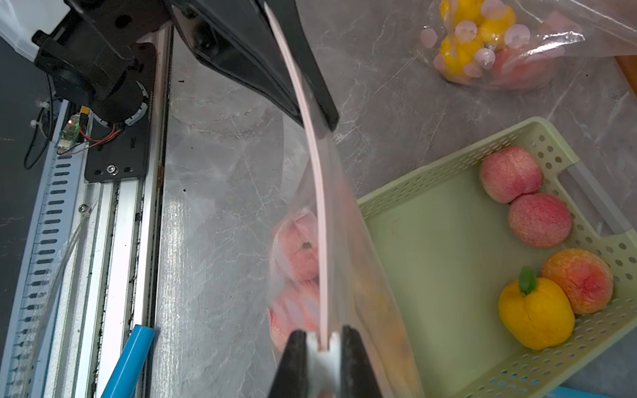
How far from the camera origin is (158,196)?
1.411 ft

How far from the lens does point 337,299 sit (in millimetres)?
100

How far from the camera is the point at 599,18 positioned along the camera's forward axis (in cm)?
33.3

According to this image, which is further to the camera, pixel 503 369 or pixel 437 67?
pixel 437 67

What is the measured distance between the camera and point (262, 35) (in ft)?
0.366

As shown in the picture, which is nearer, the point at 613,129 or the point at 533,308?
the point at 533,308

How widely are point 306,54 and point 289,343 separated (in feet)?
0.280

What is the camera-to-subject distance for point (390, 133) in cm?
47.0

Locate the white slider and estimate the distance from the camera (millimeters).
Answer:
(318, 366), 88 millimeters

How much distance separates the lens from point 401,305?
1.324 feet

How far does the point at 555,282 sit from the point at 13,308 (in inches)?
22.65

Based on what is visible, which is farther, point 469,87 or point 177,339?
point 469,87

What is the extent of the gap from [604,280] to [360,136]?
0.305 m

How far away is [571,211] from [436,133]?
0.181 m

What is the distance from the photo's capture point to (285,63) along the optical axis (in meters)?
0.115

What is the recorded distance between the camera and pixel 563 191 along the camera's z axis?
0.405 m

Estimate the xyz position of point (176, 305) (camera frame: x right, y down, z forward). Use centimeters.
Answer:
(-15.6, 10.6, 39.7)

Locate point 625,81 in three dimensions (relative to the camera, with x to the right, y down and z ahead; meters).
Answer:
(0.493, -0.177, 0.521)
